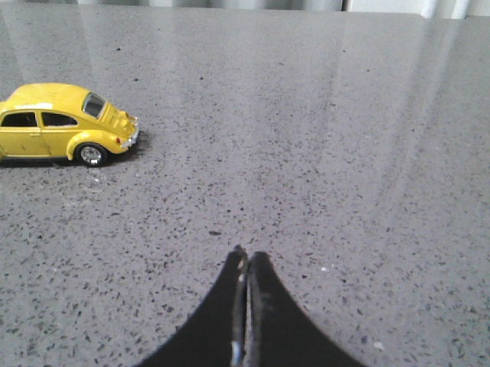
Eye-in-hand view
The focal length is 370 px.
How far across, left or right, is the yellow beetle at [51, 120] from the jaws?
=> 115 millimetres to the left.
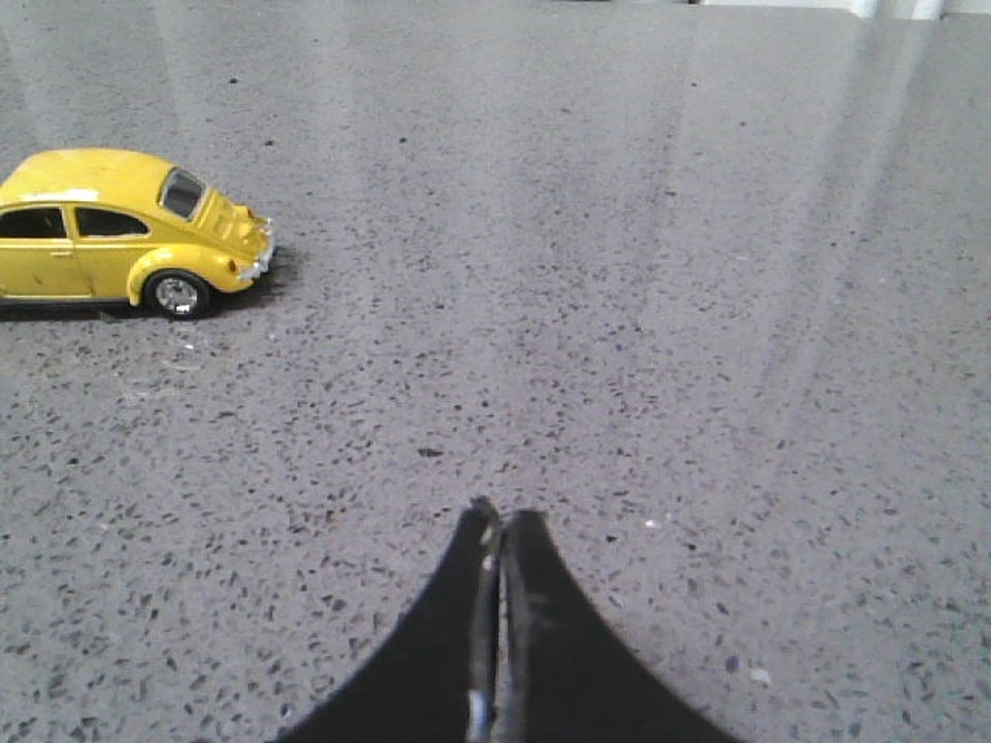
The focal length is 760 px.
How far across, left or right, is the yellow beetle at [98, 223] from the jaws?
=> 116 millimetres to the left.
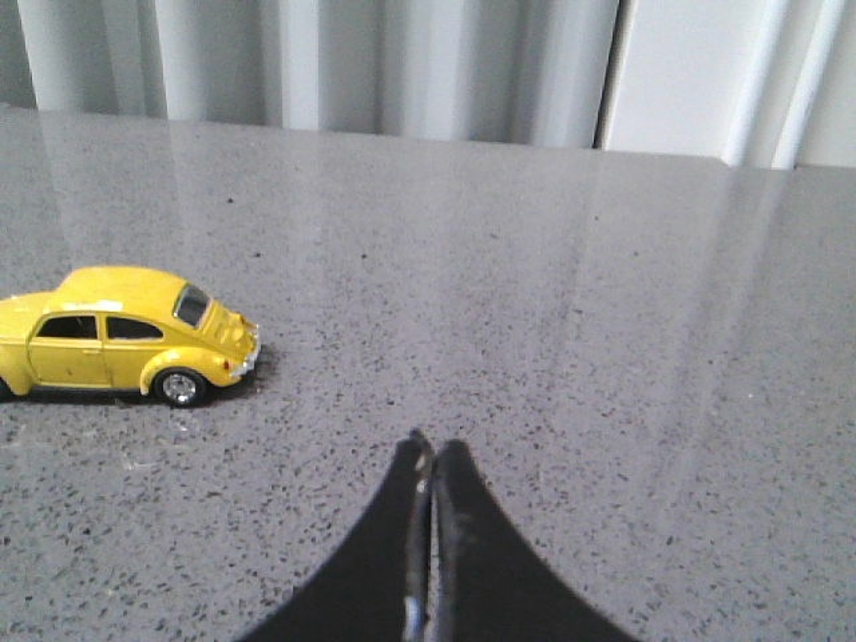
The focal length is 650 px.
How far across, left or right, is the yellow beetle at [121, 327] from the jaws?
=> 114 millimetres to the left.
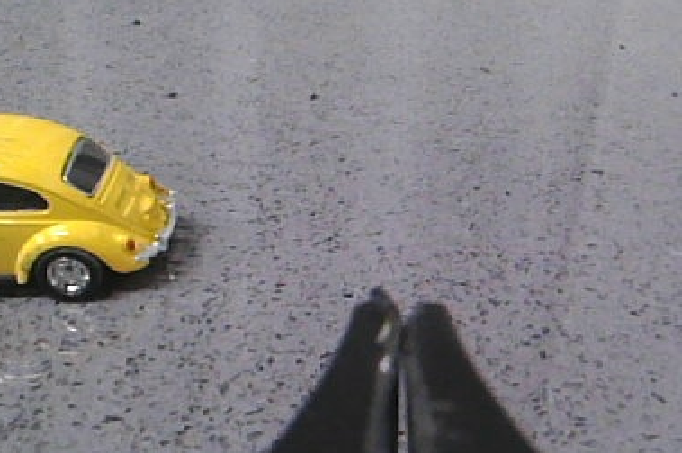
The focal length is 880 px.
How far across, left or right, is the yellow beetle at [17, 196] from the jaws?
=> 105 millimetres to the left.
